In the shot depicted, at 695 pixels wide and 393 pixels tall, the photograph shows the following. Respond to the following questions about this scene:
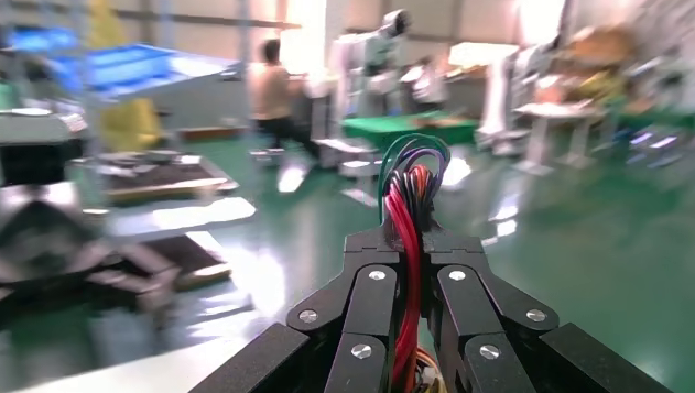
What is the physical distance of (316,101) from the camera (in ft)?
16.556

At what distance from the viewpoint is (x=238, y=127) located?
6.207 m

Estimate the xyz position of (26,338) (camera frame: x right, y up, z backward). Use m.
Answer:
(-1.406, -0.626, -2.170)

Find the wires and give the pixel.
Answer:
(409, 189)

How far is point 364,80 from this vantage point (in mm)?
4635

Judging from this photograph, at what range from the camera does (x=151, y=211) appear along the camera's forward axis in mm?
1749

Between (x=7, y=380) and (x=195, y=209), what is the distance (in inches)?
29.35

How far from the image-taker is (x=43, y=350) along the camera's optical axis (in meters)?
2.091

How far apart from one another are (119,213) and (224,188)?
37.0 centimetres

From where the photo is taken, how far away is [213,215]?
68.80 inches

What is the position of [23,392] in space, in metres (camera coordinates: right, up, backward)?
(-0.646, -0.393, -0.985)

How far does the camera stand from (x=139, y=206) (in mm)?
1783

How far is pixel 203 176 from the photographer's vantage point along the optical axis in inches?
75.37

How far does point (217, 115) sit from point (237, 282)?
450.0 cm
